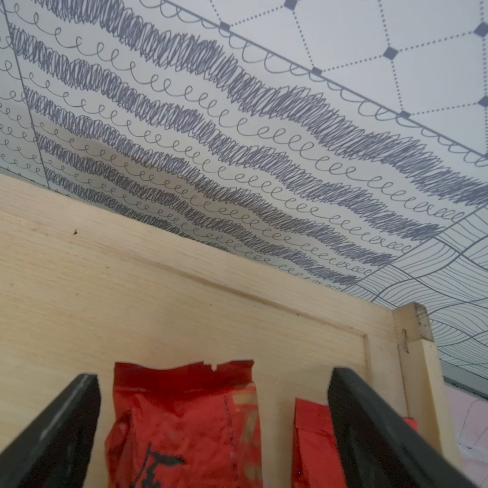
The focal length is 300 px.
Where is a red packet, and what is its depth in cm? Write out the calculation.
Pixel: (185, 433)
Endpoints: (113, 426), (259, 424)
Size in the image = √((259 − 113)² + (426 − 424)²) = 146 px
Actual size ≈ 5.0 cm
Distance = focal length × actual size / size in the image = 300 × 5.0 / 146 = 10.3 cm
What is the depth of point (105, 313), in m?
0.134
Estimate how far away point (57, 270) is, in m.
0.137
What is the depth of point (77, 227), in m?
0.148
